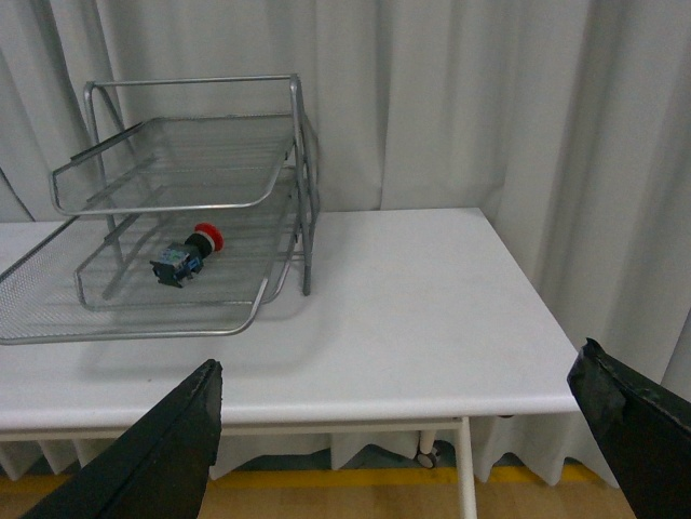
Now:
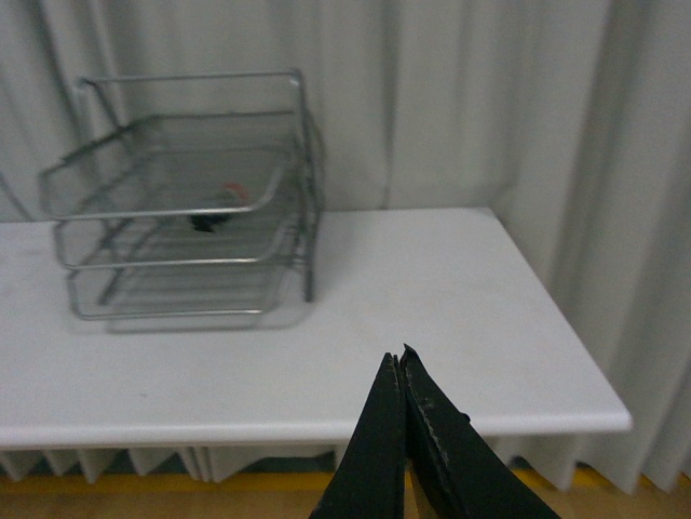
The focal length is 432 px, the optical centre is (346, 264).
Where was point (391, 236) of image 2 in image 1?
[384, 234]
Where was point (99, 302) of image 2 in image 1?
[105, 295]
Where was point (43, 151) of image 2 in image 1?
[49, 153]
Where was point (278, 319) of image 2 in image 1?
[276, 311]
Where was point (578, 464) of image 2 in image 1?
[568, 459]
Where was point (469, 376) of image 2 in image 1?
[457, 362]
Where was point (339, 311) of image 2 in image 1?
[335, 304]
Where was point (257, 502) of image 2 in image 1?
[254, 498]
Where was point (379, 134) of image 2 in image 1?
[373, 137]
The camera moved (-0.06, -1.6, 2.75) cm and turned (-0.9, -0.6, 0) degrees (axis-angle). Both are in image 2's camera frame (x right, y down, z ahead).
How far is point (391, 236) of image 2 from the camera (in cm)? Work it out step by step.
Match in image 1: (384, 234)
Lens distortion: small
Without the rotation = (384, 234) rotated by (0.9, 0.6, 0) degrees = (389, 227)
Disparity in y = 227 - 236 = -9 px, too small to triangulate
Depth ~ 70.0 cm
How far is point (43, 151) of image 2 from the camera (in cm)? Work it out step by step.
Match in image 1: (49, 153)
Lens distortion: small
Without the rotation = (49, 153) rotated by (0.9, 0.6, 0) degrees = (54, 147)
Disparity in x = 54 - 43 = 11 px
Pixels from centre = 54 - 346 = -292 px
Depth = (focal length * move right - pixels from centre * move ahead) / disparity = (432 * (-0.06) - (-292) * 2.75) / 11 = (-25.92 - (-803)) / 11 = 777.08 / 11 = 70.6 cm
